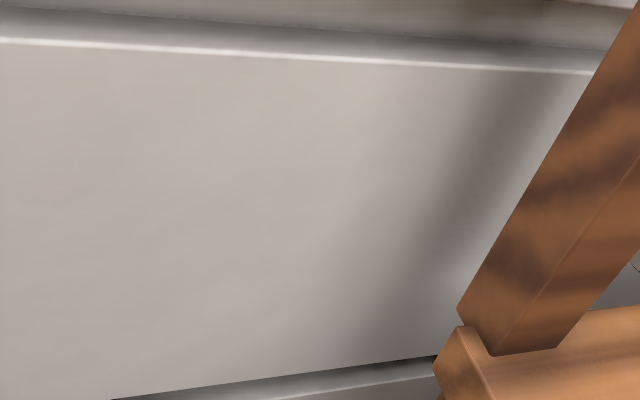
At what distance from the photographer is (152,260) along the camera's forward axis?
0.271 metres

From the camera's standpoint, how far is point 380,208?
0.950 feet

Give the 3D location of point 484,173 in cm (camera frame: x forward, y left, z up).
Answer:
(29.2, -8.5, 1.4)

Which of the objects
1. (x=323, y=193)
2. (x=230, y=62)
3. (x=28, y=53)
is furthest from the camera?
(x=323, y=193)

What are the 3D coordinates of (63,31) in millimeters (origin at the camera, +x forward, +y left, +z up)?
(193, 88, 58)

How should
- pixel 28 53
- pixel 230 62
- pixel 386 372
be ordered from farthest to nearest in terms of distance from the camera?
pixel 386 372 > pixel 230 62 > pixel 28 53

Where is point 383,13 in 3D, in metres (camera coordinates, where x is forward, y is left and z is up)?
(0.241, -0.027, 0.080)

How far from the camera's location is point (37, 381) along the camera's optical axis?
0.313 meters

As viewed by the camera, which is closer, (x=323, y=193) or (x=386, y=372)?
(x=323, y=193)

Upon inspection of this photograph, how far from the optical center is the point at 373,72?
0.230 meters

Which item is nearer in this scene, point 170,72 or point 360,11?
point 170,72

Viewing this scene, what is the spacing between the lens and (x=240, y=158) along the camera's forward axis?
0.243m

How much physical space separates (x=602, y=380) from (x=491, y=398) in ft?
0.205

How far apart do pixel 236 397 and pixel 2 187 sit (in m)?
0.236

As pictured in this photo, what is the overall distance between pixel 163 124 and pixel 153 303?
11.4cm

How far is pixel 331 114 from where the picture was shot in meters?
0.239

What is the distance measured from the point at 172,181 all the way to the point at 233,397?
0.213 m

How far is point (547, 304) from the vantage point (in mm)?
247

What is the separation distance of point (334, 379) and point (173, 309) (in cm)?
16.9

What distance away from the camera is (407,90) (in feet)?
0.791

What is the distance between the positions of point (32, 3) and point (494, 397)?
0.807ft

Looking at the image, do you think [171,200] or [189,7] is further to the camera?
[171,200]

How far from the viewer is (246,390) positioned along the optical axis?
402 mm
